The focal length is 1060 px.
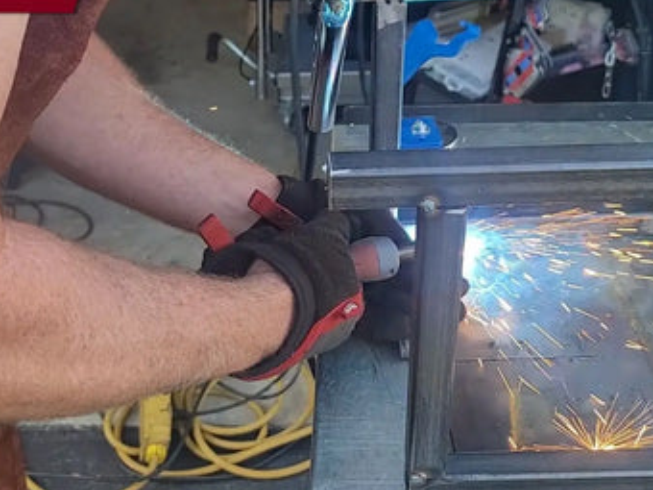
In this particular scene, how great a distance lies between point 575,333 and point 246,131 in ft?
7.20

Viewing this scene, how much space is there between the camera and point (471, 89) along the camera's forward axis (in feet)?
8.48

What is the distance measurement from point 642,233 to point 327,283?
1.71 ft

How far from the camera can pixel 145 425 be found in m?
2.08

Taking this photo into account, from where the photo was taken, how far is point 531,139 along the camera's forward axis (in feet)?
4.80

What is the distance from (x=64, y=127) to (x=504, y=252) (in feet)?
1.76

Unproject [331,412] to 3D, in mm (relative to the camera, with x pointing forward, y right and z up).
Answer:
(1043, 5, -164)

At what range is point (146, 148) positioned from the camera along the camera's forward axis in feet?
3.82

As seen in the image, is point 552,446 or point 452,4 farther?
point 452,4

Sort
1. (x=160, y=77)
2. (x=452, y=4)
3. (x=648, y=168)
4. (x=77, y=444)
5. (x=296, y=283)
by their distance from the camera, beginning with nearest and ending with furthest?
1. (x=648, y=168)
2. (x=296, y=283)
3. (x=77, y=444)
4. (x=452, y=4)
5. (x=160, y=77)

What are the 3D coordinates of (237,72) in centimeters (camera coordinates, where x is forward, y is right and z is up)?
(362, -31, 59)

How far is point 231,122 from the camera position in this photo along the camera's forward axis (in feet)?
10.9

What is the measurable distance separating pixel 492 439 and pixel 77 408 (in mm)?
424

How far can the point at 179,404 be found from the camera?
7.01 feet

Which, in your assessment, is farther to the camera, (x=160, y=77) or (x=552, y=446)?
(x=160, y=77)

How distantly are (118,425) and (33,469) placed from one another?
184 millimetres

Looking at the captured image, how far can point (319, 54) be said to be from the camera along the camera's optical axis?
1.14 m

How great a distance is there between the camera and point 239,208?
1.17m

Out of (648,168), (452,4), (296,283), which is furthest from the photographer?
(452,4)

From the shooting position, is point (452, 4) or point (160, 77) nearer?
point (452, 4)

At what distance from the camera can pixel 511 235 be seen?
130 cm

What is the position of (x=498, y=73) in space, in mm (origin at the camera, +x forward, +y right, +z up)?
(2587, 418, 416)

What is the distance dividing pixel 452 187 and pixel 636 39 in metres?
1.89
